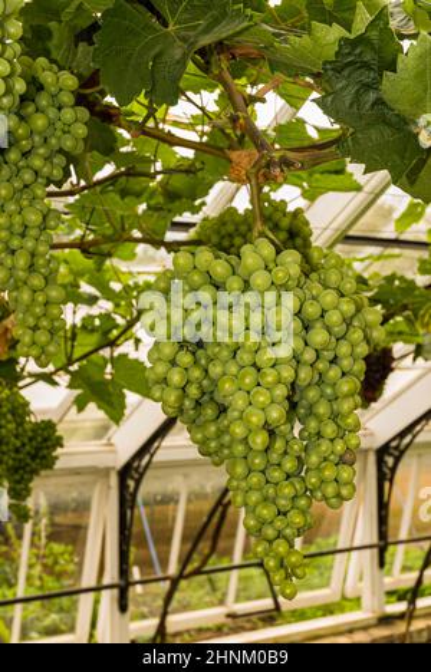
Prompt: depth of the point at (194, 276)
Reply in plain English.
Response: 0.920 meters, roughly.

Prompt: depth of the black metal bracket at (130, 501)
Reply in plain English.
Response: 4.010 meters, roughly.

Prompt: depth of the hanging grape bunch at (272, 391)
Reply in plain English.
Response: 0.889 meters, roughly.

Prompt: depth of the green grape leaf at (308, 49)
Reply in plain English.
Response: 0.977 meters, roughly.

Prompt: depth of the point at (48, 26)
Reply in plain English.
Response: 1.103 meters, roughly.

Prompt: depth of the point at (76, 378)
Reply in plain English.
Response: 1.876 meters, roughly.

